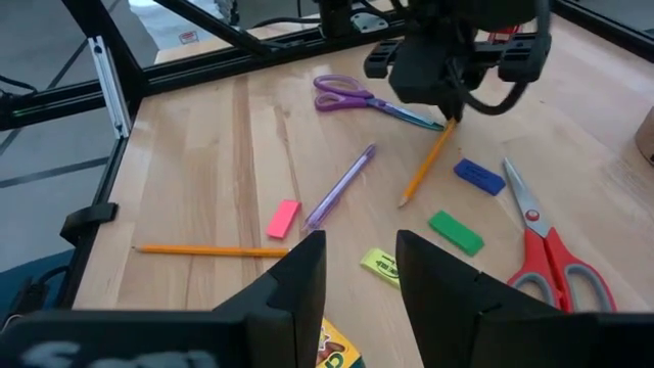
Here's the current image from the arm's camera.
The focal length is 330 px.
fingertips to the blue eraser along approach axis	22.2 cm
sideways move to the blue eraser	14.1 cm to the right
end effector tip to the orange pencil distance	27.0 cm
